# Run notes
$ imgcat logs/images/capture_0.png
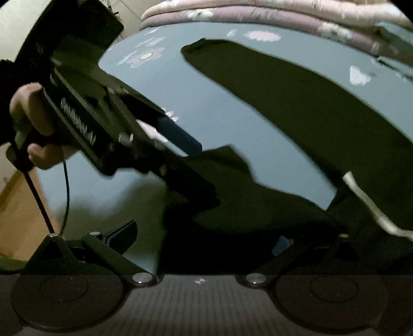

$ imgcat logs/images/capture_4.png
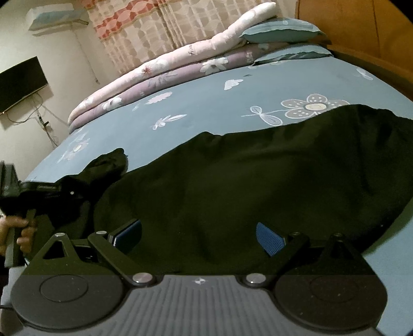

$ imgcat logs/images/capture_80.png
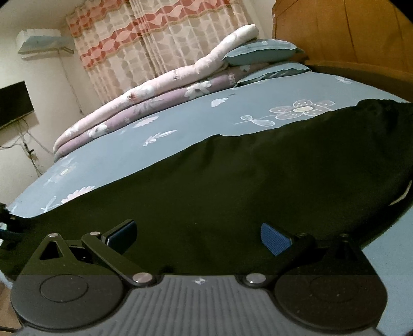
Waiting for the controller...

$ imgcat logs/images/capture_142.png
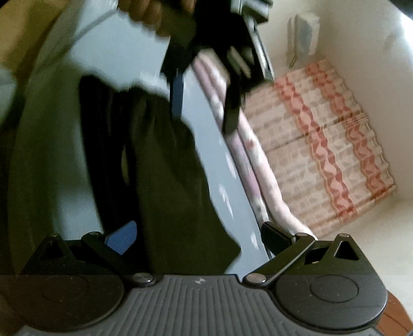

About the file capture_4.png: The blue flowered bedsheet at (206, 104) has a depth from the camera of 21.1 inches.
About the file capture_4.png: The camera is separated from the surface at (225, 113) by 17.1 inches.
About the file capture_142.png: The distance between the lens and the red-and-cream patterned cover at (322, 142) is 89.6 inches.
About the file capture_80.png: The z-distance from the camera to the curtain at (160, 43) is 79.2 inches.
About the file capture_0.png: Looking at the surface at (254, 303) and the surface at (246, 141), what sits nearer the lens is the surface at (254, 303).
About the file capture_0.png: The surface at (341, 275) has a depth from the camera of 1.9 inches.
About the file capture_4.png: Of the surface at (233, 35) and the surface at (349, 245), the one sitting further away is the surface at (233, 35).
